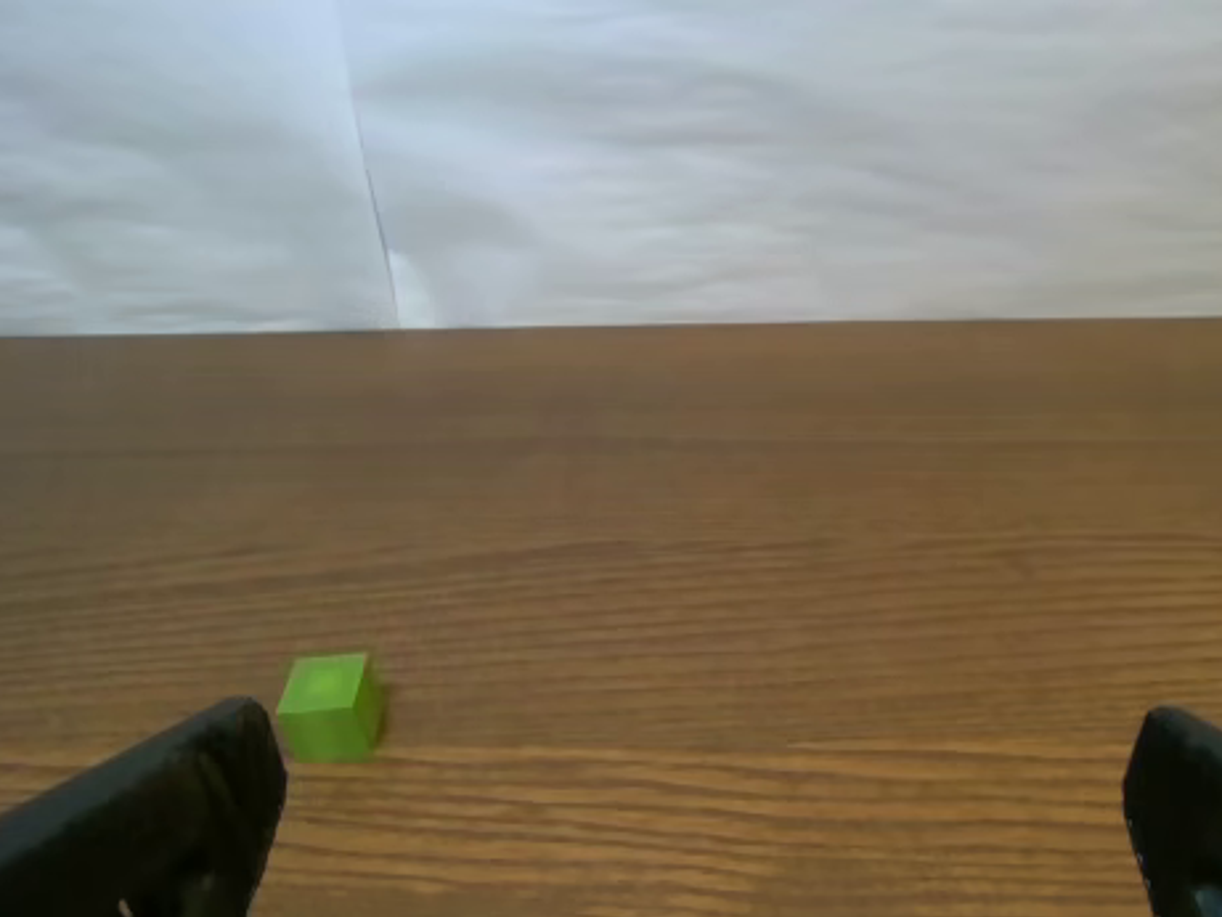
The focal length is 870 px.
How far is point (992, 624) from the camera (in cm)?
36.1
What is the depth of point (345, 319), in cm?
64.5
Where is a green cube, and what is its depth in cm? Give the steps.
Pixel: (335, 698)
Endpoints: (279, 706), (383, 706)
Size in pixels = 383 - 279 = 104 px
Actual size ~ 3.5 cm
Distance from the camera = focal length * actual size / size in pixels = 870 * 3.5 / 104 = 29.3 cm
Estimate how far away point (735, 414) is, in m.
0.521
